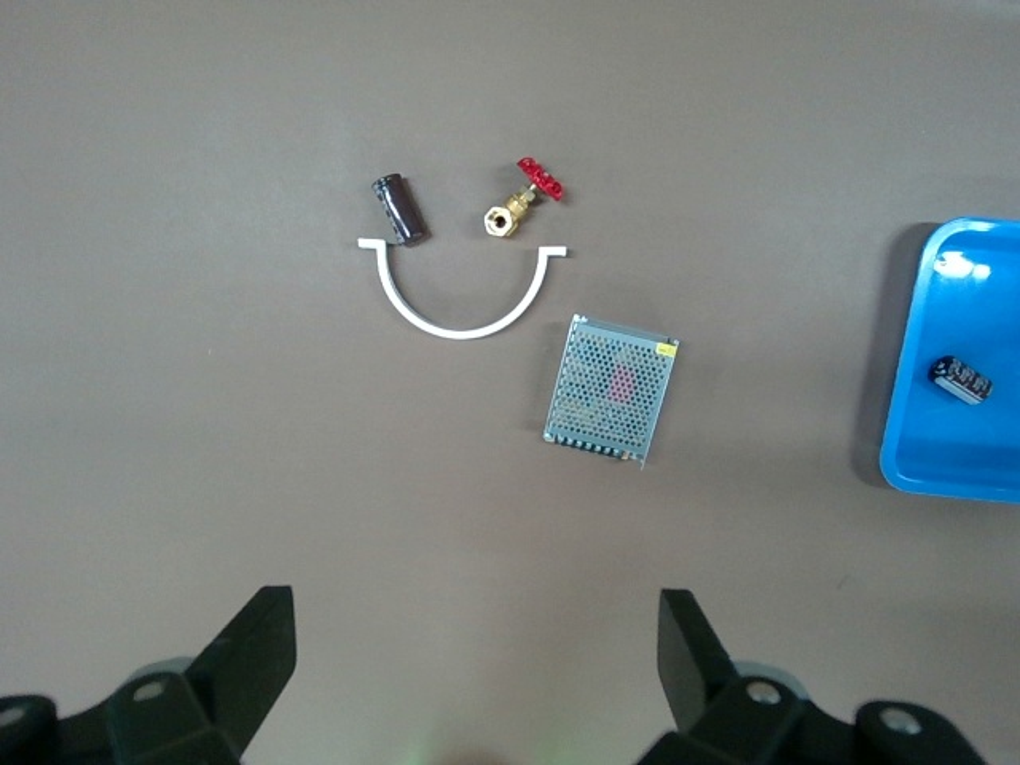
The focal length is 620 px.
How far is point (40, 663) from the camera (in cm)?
69.9
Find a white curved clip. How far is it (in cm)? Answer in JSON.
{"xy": [376, 246], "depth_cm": 58.7}
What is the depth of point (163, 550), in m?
0.67
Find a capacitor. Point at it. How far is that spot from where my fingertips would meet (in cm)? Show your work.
Where the fingertips would meet: pixel (476, 622), depth ≈ 16.4 cm
Capacitor: pixel (391, 190), depth ≈ 57.4 cm
Forward = object depth - fingertip depth = 57.4 - 16.4 = 41.0 cm
Right of the fingertips ≈ -10.5 cm
Down from the fingertips ≈ -24.7 cm
Straight-line distance = √(forward² + right² + down²) = √(41.0² + (-10.5)² + (-24.7)²) = 49.0 cm
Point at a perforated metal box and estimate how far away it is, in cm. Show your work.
Pixel: (614, 367)
Opposite edges: (595, 451), (626, 328)
Size in pixels = √((626 - 595)² + (451 - 328)²) = 127 px
True size ≈ 12.5 cm
Distance from the camera = focal length × true size / size in pixels = 620 × 12.5 / 127 = 61.0 cm
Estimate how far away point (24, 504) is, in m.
0.67
